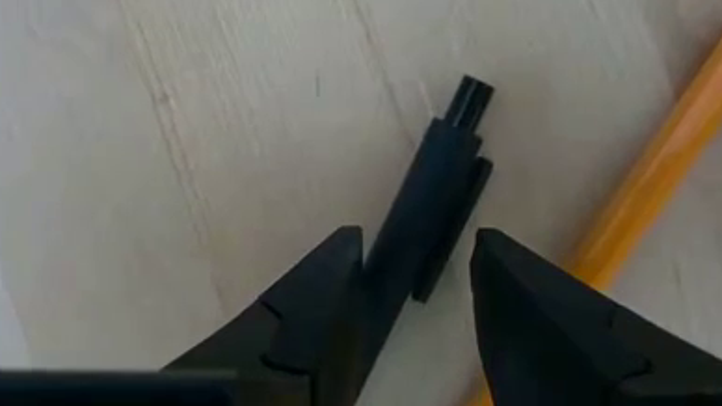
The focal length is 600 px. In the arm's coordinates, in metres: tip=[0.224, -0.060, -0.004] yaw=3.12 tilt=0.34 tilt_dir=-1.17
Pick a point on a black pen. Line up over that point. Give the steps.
Black pen: at (438, 194)
Where the gripper would land: (420, 259)
Error right in the picture ~ 0.003 m
Error up in the picture ~ 0.012 m
Picture right, in the arm's axes = (cos(yaw), sin(yaw)) = (cos(3.12), sin(3.12)) = (-1.000, 0.022)
Picture up, in the arm's axes = (-sin(yaw), cos(yaw)) = (-0.022, -1.000)
Move = error right * picture right + error up * picture up = 0.003 * (-1.000, 0.022) + 0.012 * (-0.022, -1.000) = (-0.003, -0.012) m
Goal = tip + move = (0.224, -0.060) + (-0.003, -0.012) = (0.221, -0.072) m
Distance to move = sqrt((-0.003)**2 + (-0.012)**2) = 0.012 m
Lined up to begin with (within 0.02 m)? 0.012 < 0.02, so yes
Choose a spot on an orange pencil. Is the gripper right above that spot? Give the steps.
Orange pencil: at (657, 168)
Where the gripper would land: (420, 259)
Error right in the picture ~ 0.041 m
Error up in the picture ~ 0.017 m
Picture right, in the arm's axes = (cos(yaw), sin(yaw)) = (cos(3.12), sin(3.12)) = (-1.000, 0.022)
Picture up, in the arm's axes = (-sin(yaw), cos(yaw)) = (-0.022, -1.000)
Move = error right * picture right + error up * picture up = 0.041 * (-1.000, 0.022) + 0.017 * (-0.022, -1.000) = (-0.041, -0.016) m
Goal = tip + move = (0.224, -0.060) + (-0.041, -0.016) = (0.183, -0.076) m
Distance to move = sqrt((-0.041)**2 + (-0.016)**2) = 0.044 m
Lined up (within 0.02 m)? 0.044 >= 0.02, so no
